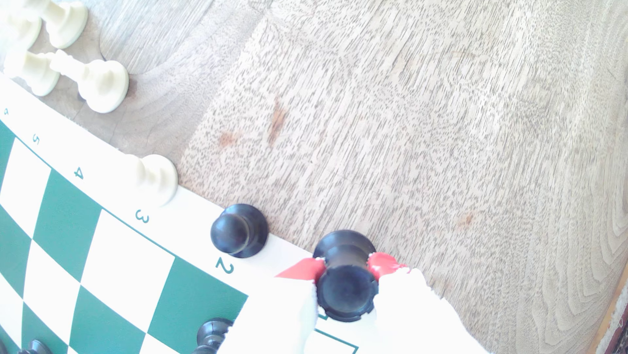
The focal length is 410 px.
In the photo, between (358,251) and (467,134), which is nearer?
(358,251)

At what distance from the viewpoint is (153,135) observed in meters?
0.141

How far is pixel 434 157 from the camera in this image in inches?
5.62

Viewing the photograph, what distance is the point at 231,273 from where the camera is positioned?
139mm

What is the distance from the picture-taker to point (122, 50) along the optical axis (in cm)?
14.3

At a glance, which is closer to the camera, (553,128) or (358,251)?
(358,251)

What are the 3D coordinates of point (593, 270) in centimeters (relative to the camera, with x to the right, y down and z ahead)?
(12.1, 3.9, 14.2)

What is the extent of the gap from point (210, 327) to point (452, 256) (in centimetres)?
9.2

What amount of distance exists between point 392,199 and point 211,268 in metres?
0.070

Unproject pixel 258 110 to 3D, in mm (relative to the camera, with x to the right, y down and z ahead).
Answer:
(-26, -27, 143)

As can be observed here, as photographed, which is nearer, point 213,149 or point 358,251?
point 358,251

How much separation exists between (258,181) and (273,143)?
14 millimetres

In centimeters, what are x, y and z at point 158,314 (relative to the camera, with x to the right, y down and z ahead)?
(-6.7, 5.1, 13.7)

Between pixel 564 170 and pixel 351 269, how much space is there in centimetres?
10.3

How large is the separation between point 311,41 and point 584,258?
149 millimetres

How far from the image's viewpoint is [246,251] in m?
0.134

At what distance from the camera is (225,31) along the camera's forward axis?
144 mm

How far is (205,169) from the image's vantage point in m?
0.141

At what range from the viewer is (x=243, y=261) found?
139 millimetres

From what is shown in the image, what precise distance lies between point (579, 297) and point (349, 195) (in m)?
0.117

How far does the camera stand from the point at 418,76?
0.145m
